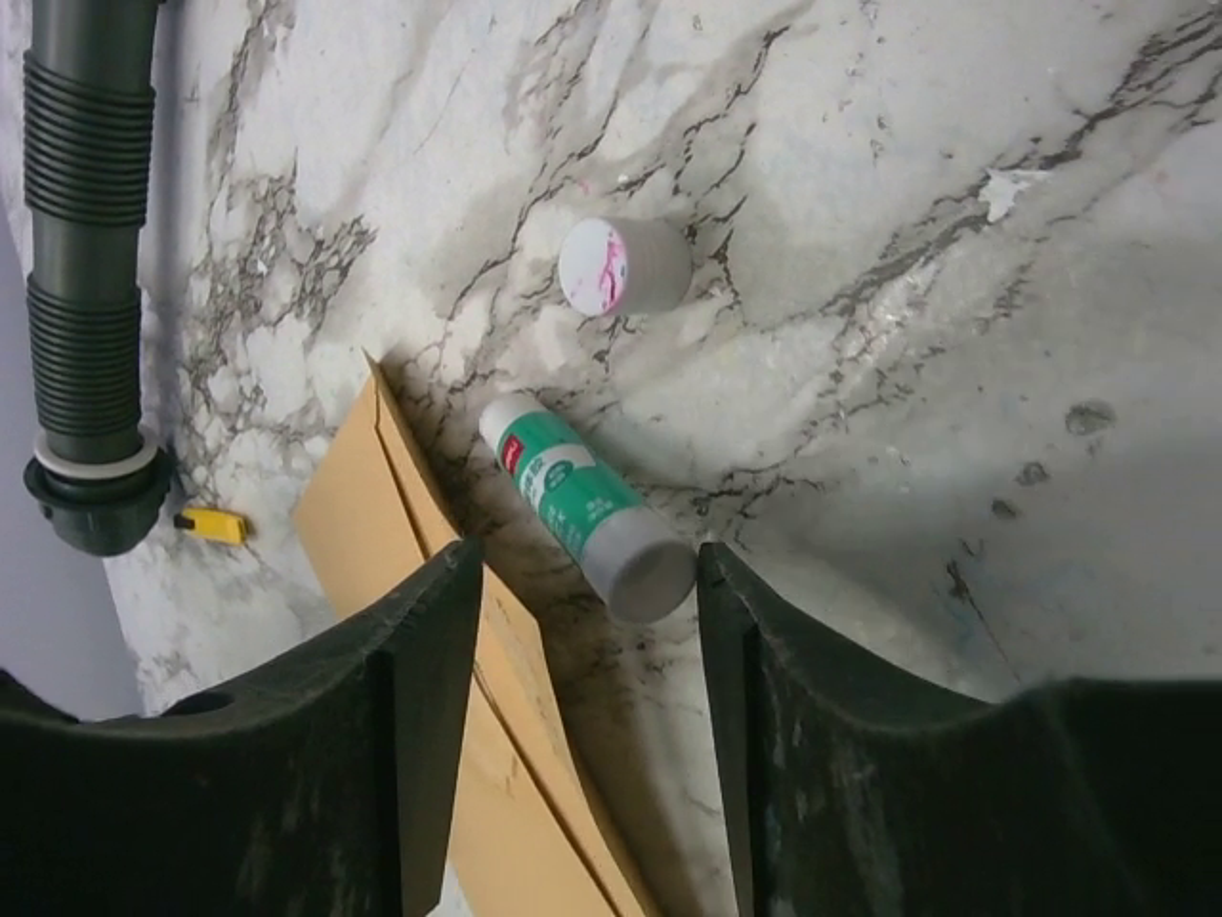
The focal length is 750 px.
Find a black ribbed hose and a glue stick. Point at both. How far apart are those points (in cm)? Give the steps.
Black ribbed hose: pixel (96, 478), depth ~ 39.3 cm
Glue stick: pixel (638, 564), depth ~ 14.4 cm
Difference in the image plane ~ 28.1 cm
Depth difference = 39.3 - 14.4 = 24.9 cm
Distance = sqrt(difference in the image plane**2 + depth difference**2) = sqrt(28.1**2 + 24.9**2) = 37.5 cm
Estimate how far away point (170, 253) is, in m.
0.376
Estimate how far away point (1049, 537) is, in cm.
12.1
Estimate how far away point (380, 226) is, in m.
0.239
